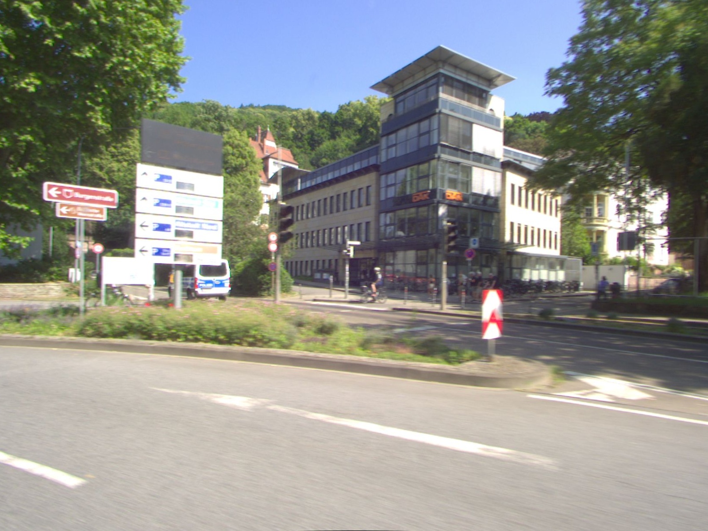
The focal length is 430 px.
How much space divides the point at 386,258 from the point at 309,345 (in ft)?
98.6

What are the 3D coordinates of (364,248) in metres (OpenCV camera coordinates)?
(1.05, -1.55, 41.61)

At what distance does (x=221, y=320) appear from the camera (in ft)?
29.0

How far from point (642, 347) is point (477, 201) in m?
26.4

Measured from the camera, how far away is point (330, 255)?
47239mm

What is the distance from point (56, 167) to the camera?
2605 centimetres

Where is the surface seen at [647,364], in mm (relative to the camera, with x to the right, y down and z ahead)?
(5342, 1732, 7884)

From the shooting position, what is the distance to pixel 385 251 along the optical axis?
3797cm

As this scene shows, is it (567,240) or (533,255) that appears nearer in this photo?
(533,255)

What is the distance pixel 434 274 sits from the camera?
33135 millimetres

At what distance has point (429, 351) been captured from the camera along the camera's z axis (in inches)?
316

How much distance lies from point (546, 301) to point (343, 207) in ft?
76.7

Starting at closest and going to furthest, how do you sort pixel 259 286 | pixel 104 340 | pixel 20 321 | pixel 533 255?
pixel 104 340 → pixel 20 321 → pixel 259 286 → pixel 533 255

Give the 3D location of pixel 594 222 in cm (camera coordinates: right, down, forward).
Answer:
(2827, -486, 5122)

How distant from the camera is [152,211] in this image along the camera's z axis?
35.4 ft

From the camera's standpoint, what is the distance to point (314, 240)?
51373mm

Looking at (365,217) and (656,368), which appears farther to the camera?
(365,217)

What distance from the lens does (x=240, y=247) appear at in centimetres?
3608

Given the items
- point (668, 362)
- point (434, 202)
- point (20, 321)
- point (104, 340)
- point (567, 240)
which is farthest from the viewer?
point (567, 240)

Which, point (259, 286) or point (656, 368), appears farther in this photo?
point (259, 286)

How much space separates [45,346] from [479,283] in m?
22.0

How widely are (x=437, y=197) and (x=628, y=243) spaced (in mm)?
14820

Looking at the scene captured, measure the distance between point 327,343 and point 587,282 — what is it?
46.1 meters
